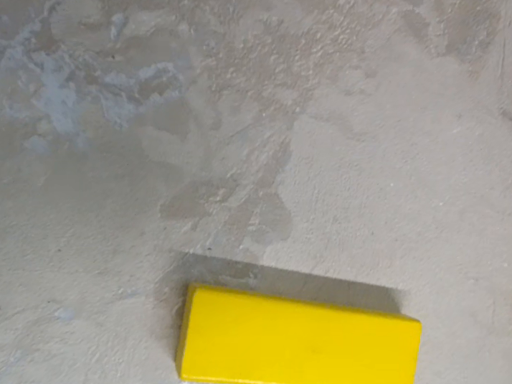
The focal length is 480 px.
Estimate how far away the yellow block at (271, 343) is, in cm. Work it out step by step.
Actual size ≈ 9.0 cm
Edge pixels: (182, 330), (415, 366)
Size in the image = √((415 − 182)² + (366 − 330)²) = 236 px
Distance = focal length × actual size / size in the image = 480 × 9.0 / 236 = 18.3 cm
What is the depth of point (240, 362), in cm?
16.8
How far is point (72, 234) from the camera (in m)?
0.17
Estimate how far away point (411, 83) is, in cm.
20.1
